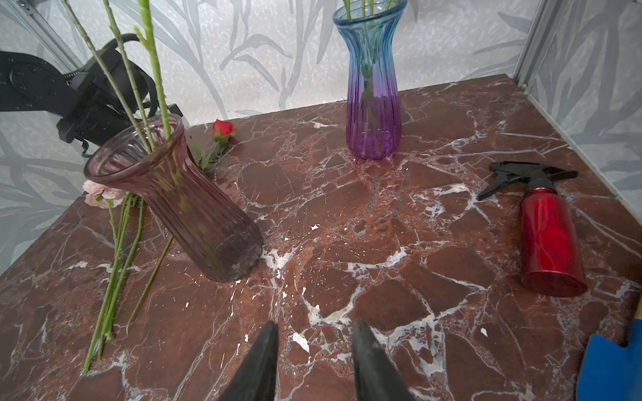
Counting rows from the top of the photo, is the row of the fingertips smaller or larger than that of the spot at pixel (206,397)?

smaller

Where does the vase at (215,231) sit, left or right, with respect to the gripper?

left

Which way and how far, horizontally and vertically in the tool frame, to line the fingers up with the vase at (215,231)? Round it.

12 cm left, 7 cm down

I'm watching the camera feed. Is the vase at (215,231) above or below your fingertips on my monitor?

above

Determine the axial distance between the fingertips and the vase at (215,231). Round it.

18 cm

